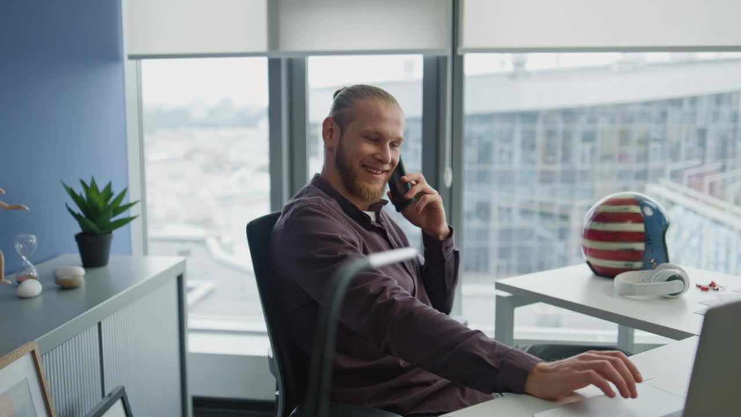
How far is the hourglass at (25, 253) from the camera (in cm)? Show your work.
Edge pixels: (25, 233), (27, 279)
True size: about 13.8 cm
Size in the image = sqrt((27 - 25)^2 + (279 - 233)^2) = 46 px
Focal length: about 600 px
Depth = focal length * true size / size in the image = 600 * 13.8 / 46 = 180.0 cm
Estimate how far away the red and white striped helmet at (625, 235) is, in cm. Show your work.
Edge pixels: (581, 235), (666, 235)
True size: about 28.1 cm
Size in the image = 666 - 581 = 85 px
Depth = focal length * true size / size in the image = 600 * 28.1 / 85 = 198.4 cm
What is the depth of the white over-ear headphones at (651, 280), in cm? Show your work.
Edge pixels: (613, 282), (689, 280)
True size: about 23.0 cm
Size in the image = sqrt((689 - 613)^2 + (282 - 280)^2) = 76 px
Depth = focal length * true size / size in the image = 600 * 23.0 / 76 = 181.6 cm
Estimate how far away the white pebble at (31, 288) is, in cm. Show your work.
Edge pixels: (17, 288), (42, 288)
True size: about 7.0 cm
Size in the image = 42 - 17 = 25 px
Depth = focal length * true size / size in the image = 600 * 7.0 / 25 = 168.0 cm
